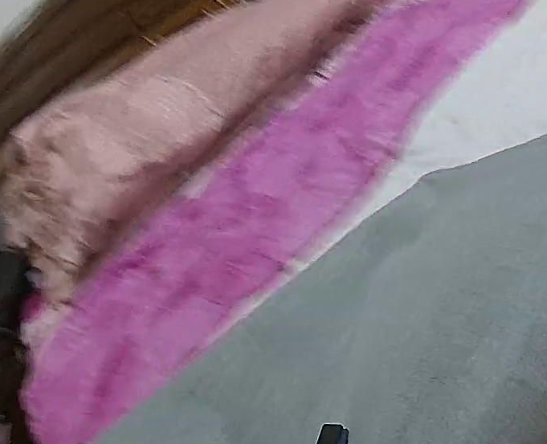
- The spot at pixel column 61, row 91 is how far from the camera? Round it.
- 129 cm
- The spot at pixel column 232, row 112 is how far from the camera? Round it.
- 86 cm
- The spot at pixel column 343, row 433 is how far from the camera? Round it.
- 10 cm
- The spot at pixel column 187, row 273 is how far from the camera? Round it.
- 51 cm
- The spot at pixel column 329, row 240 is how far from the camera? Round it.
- 40 cm
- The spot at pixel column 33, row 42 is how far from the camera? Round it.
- 123 cm
